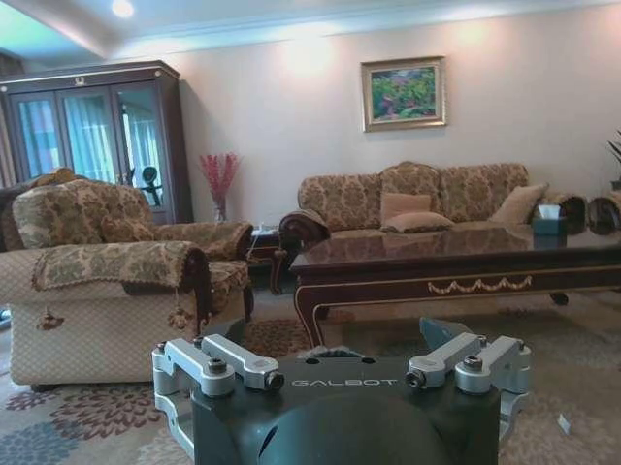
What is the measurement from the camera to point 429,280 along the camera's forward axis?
1740 mm

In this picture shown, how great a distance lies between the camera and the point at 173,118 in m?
3.64

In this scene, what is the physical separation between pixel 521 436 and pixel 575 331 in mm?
1095

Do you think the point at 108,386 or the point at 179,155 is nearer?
the point at 108,386

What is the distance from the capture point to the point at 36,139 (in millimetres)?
3630

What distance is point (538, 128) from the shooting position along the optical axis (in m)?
3.65

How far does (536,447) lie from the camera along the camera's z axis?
1189 mm

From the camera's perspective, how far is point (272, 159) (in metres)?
3.86

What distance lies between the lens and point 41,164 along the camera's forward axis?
365.0 centimetres

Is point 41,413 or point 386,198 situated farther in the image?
point 386,198

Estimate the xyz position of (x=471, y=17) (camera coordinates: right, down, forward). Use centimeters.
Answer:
(150.1, -209.0, 358.3)

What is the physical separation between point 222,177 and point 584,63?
3.61m

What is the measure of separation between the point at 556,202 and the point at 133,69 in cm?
365.6

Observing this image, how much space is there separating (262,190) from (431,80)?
1.96 m

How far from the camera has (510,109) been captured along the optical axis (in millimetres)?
3654

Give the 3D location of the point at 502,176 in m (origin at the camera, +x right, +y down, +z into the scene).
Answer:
(1.710, -0.557, 3.429)

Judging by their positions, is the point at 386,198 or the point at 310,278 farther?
the point at 386,198

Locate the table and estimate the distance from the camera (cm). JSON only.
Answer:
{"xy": [456, 272], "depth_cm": 172.7}
